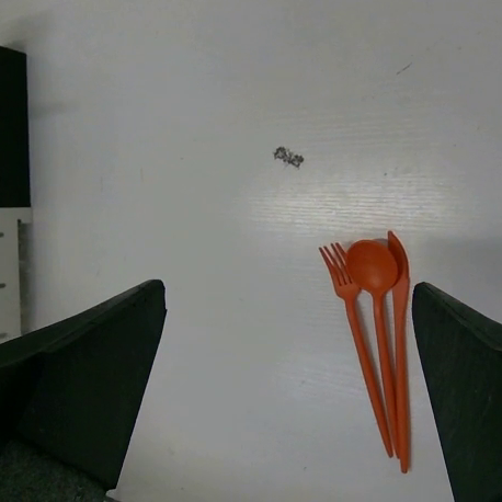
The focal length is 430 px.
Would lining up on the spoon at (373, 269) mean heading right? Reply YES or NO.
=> YES
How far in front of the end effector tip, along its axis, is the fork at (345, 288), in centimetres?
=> 11.0 centimetres
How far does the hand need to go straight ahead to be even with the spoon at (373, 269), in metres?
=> 0.111 metres
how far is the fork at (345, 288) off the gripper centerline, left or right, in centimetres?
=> right: 3.9 centimetres
